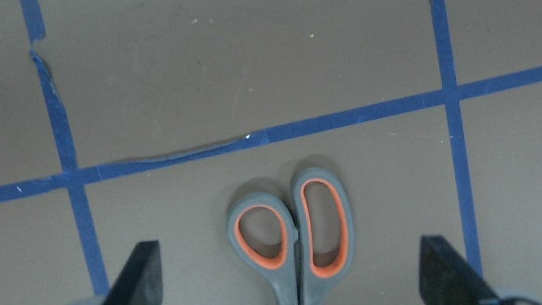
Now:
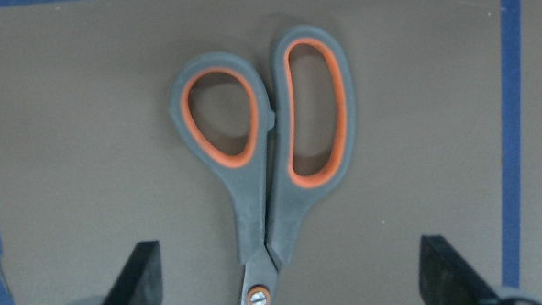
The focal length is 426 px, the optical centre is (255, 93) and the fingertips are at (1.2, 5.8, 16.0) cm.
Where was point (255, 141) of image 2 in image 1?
[286, 250]
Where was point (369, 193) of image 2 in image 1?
[369, 273]
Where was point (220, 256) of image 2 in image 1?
out of view
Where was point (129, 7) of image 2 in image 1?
[194, 169]
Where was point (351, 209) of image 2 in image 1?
[358, 286]
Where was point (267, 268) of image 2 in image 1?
out of view
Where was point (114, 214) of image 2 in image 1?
out of view
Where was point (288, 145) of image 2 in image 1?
[309, 250]
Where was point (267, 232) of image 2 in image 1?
out of view
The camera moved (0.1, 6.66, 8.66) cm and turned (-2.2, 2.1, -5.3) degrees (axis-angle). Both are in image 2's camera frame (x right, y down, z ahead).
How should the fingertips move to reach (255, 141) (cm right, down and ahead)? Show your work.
In image 1: (286, 250)
Lens distortion: small
Without the rotation = (286, 250) rotated by (2.2, -2.1, 5.3) degrees = (256, 233)
Disparity in y = 233 - 141 = 92 px
Pixels from centre = 233 - 93 = 140 px
Depth = (focal length * move down - pixels from centre * move ahead) / disparity = (426 * 6.66 - 140 * 8.66) / 92 = (2837.16 - 1212.4) / 92 = 1624.76 / 92 = 17.7 cm
Right of the camera = (x - centre x) * depth / focal length = (255 - 255) * 17.7 / 426 = 0.0 cm
Down from the camera = (y - centre y) * depth / focal length = (141 - 93) * 17.7 / 426 = 2.0 cm
From the fingertips = (right, down, depth) - fingertips = (0.0, 2.0, 17.7) - (1.2, 5.8, 16.0) = (-1.2, -3.8, 1.7) cm
Is that point where the fingertips would close? no
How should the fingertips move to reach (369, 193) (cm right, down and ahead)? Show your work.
In image 1: (369, 273)
Lens distortion: small
Without the rotation = (369, 273) rotated by (2.2, -2.1, 5.3) degrees = (335, 261)
Disparity in y = 261 - 193 = 68 px
Pixels from centre = 261 - 93 = 168 px
Depth = (focal length * move down - pixels from centre * move ahead) / disparity = (426 * 6.66 - 168 * 8.66) / 68 = (2837.16 - 1454.88) / 68 = 1382.28 / 68 = 20.3 cm
Right of the camera = (x - centre x) * depth / focal length = (369 - 255) * 20.3 / 426 = 5.4 cm
Down from the camera = (y - centre y) * depth / focal length = (193 - 93) * 20.3 / 426 = 4.8 cm
From the fingertips = (right, down, depth) - fingertips = (5.4, 4.8, 20.3) - (1.2, 5.8, 16.0) = (4.2, -1.0, 4.3) cm
Is that point where the fingertips would close? no
